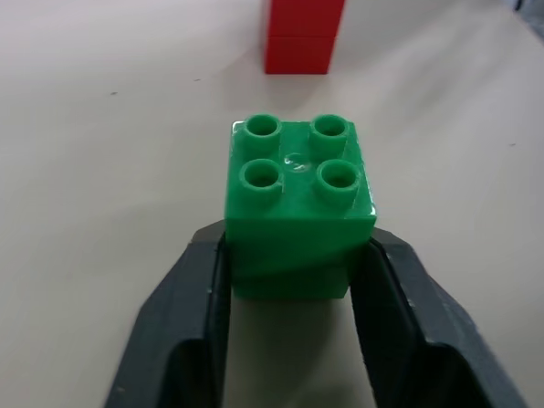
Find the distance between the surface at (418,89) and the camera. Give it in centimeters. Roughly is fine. 17 cm
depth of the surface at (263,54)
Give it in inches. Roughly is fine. 7 in
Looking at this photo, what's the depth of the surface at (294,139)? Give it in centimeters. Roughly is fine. 9 cm
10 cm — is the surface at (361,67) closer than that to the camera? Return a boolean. False
